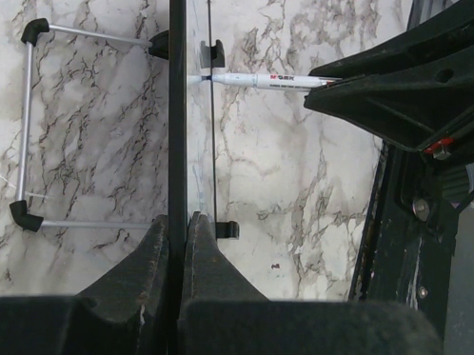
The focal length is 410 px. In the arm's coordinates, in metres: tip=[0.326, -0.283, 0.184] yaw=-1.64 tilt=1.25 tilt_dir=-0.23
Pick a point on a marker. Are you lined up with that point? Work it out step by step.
Marker: pixel (261, 81)
Spot straight below the gripper: (82, 270)
Gap right in the picture ≈ 0.079 m
Gap up in the picture ≈ 0.113 m
Picture right, in the arm's axes = (cos(yaw), sin(yaw)) = (cos(-1.64), sin(-1.64)) = (-0.069, -0.998)
Picture up, in the arm's axes = (-sin(yaw), cos(yaw)) = (0.998, -0.069)
Move = gap right * picture right + gap up * picture up = 0.079 * (-0.069, -0.998) + 0.113 * (0.998, -0.069) = (0.107, -0.087) m
Goal = tip + move = (0.326, -0.283) + (0.107, -0.087) = (0.433, -0.370) m
Length of the move = sqrt(0.107^2 + (-0.087)^2) = 0.138 m
Lined up (within 0.02 m)? 0.138 >= 0.02, so no
